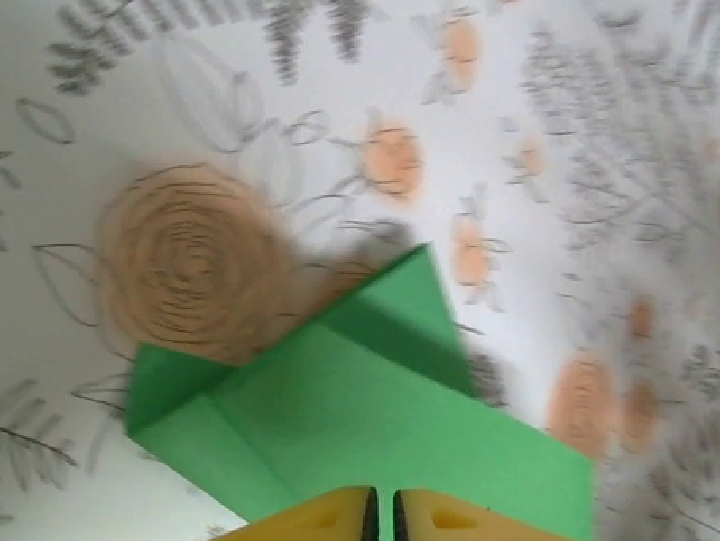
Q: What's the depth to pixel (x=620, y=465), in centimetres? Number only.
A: 22.5
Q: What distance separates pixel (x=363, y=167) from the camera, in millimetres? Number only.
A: 148
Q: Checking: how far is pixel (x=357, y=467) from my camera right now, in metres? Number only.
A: 0.139
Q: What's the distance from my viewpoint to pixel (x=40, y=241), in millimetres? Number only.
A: 102
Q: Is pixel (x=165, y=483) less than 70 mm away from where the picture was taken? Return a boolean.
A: false
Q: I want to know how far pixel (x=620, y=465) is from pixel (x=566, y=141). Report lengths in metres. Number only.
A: 0.121
